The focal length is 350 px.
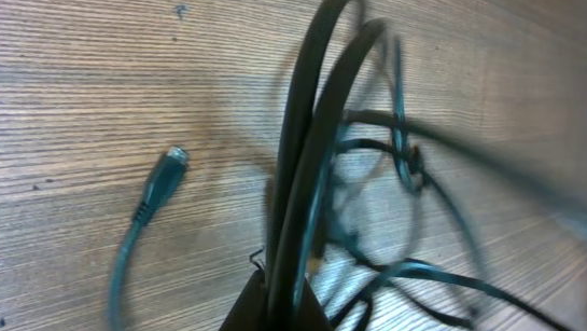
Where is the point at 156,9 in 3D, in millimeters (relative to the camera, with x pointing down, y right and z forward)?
(-82, -72, 180)

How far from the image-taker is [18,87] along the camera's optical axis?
150 mm

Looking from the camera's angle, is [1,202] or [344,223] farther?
[344,223]

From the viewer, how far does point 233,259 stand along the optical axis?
0.222 meters

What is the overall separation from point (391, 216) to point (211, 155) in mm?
177

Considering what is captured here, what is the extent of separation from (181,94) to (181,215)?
2.70 inches

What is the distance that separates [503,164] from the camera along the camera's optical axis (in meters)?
0.421

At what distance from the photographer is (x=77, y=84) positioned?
0.534ft

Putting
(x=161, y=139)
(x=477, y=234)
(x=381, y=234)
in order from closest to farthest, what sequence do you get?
(x=161, y=139) < (x=381, y=234) < (x=477, y=234)

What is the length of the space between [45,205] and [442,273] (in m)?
0.356

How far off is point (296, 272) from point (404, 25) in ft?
0.909

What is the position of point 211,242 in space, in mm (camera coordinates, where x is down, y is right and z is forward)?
(47, -50, 212)

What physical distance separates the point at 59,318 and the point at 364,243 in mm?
216

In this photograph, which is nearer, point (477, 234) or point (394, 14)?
point (394, 14)

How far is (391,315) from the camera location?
0.326 meters

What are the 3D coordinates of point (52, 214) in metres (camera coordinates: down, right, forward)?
(0.023, -0.116, 0.162)

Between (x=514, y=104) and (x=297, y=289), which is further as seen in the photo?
(x=514, y=104)

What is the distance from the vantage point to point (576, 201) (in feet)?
1.911

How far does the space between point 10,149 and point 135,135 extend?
54mm

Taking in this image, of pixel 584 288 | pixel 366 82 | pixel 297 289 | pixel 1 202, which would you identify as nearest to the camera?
pixel 297 289

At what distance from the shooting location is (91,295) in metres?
0.175

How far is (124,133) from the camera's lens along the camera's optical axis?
177 millimetres

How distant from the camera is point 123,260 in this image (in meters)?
0.183
